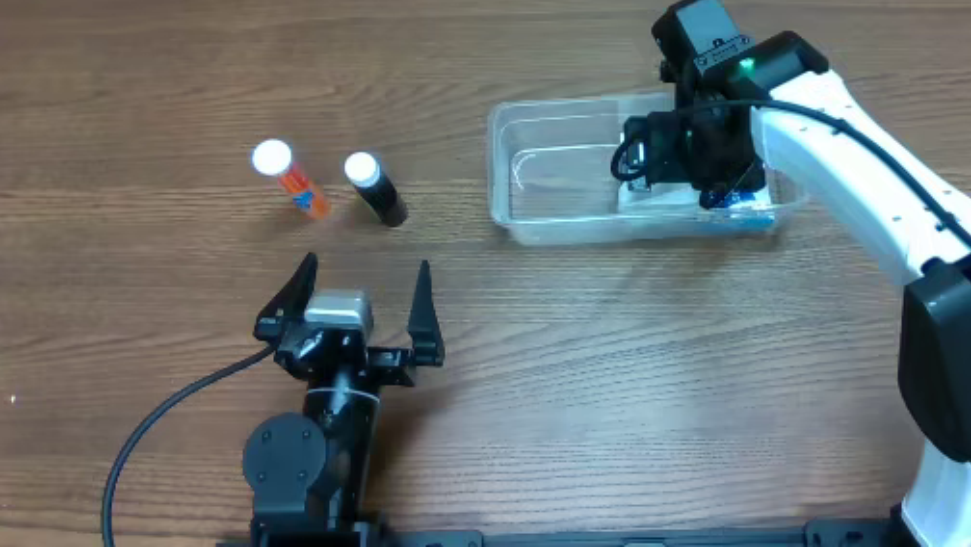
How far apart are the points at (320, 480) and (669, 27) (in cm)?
42.1
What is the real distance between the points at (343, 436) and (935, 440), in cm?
42.1
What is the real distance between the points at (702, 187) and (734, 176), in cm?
3.1
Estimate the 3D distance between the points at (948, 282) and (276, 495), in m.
0.438
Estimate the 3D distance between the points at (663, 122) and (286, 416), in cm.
39.3
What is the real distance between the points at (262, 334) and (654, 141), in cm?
36.1
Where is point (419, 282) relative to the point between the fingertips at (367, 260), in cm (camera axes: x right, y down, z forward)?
5.0, 1.6, -2.3
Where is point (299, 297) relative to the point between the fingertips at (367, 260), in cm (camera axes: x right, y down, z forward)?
-5.6, 3.1, -0.6
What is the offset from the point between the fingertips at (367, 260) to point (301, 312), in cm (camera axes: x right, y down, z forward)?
-5.4, 4.4, -0.7
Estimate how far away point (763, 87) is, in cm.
59.4
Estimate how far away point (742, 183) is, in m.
0.793
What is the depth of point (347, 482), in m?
0.659
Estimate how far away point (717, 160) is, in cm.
73.7
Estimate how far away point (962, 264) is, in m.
0.474
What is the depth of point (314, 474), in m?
0.583
